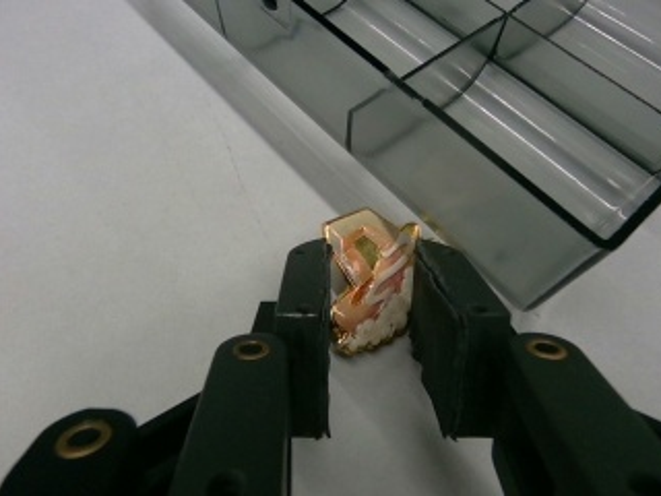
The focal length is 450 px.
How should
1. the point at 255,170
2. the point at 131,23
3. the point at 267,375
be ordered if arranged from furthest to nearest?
the point at 131,23
the point at 255,170
the point at 267,375

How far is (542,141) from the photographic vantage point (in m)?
0.14

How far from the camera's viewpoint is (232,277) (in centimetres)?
11.7

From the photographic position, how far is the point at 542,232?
82 mm

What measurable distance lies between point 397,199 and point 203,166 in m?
0.06

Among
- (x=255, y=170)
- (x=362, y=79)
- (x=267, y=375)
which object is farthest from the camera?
(x=255, y=170)

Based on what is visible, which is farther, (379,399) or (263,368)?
(379,399)

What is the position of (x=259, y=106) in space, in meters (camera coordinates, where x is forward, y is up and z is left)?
(0.145, 0.046, 0.023)

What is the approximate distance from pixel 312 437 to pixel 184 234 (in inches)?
2.75

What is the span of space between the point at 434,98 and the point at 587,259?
7.5 cm

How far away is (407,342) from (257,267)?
45 millimetres

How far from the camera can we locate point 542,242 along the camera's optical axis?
8.4 centimetres

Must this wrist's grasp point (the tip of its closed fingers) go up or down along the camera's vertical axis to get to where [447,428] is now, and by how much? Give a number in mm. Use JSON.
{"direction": "down", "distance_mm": 24}

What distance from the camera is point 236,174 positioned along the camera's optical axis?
0.13m

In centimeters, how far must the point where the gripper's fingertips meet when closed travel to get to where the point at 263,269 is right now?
2.8

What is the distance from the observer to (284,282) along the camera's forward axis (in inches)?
3.13

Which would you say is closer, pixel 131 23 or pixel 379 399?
pixel 379 399

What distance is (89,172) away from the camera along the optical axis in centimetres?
13.2

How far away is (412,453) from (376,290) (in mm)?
38

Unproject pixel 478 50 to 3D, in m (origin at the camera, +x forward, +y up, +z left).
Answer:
(0.131, 0.058, -0.044)

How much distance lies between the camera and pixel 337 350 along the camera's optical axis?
0.10 metres

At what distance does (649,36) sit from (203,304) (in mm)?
183

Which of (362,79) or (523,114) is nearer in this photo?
(362,79)

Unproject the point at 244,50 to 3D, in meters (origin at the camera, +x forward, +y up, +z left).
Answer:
(0.140, 0.061, 0.027)

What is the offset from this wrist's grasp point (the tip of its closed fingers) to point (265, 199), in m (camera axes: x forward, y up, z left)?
(0.016, 0.020, 0.028)

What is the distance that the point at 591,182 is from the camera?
0.424 ft

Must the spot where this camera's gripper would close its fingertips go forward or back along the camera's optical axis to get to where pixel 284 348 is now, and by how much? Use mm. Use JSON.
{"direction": "back", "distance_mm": 46}
